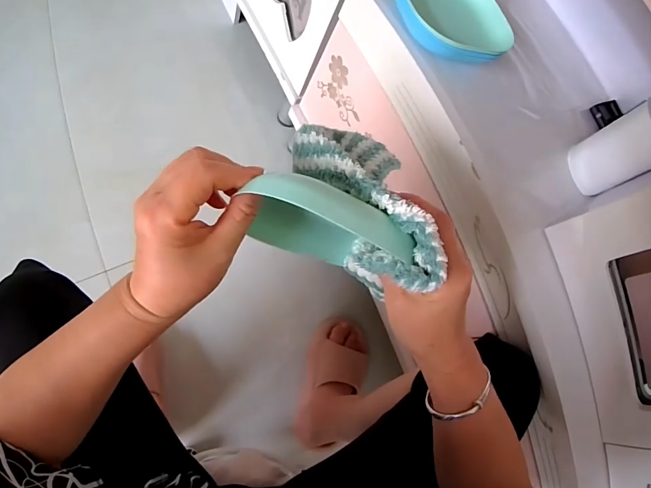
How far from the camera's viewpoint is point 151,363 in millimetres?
577

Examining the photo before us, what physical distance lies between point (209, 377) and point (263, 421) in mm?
128

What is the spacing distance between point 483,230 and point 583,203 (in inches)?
5.72

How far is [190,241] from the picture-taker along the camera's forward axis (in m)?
0.21

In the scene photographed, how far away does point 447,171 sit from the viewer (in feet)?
1.35

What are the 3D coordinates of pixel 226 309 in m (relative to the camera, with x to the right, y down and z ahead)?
(-0.172, 0.115, 0.701)

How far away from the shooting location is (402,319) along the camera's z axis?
264 millimetres

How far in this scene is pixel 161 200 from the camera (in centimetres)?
20.5

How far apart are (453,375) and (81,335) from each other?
0.818ft

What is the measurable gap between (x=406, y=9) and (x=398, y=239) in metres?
0.27

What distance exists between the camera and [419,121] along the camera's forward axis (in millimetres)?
417

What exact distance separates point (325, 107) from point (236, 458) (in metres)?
0.51

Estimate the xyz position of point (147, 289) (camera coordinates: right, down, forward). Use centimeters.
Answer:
(-10.5, 2.7, 22.6)

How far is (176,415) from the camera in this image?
1.927 feet

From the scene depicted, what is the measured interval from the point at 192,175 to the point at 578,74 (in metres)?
0.55

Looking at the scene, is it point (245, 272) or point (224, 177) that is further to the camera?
point (245, 272)

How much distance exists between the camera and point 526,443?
0.42 metres

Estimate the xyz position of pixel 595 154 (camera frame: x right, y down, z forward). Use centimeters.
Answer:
(30.9, -10.1, 38.4)

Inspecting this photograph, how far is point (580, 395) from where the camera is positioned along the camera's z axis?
1.132 feet
